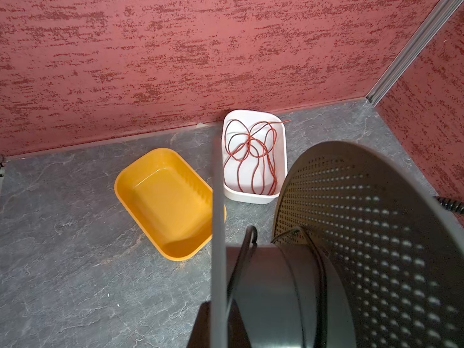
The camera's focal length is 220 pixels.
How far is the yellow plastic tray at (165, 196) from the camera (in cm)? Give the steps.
Real size: about 24.2 cm
Edge pixels: (136, 160), (204, 244)
Size in the image = sqrt((204 - 136)^2 + (244 - 160)^2) = 108 px
Depth = focal length * real size / size in the image = 220 * 24.2 / 108 = 49.3 cm
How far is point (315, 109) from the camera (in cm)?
70.9
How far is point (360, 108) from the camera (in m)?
0.72
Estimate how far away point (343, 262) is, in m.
0.10
